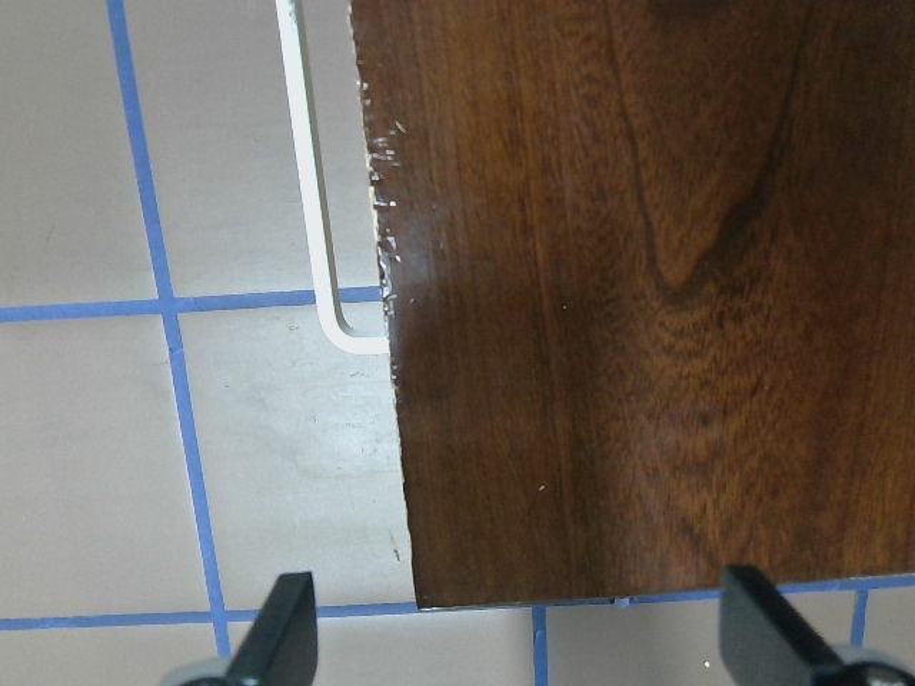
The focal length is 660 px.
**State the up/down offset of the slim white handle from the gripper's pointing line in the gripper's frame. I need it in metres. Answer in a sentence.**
The end-effector-frame vertical offset from the gripper line to the slim white handle comes out to 0.163 m up.

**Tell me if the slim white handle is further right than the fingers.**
nope

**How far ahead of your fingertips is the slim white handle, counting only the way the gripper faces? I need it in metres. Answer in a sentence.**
Looking down the gripper's axis, the fingertips are behind the slim white handle by 0.121 m.

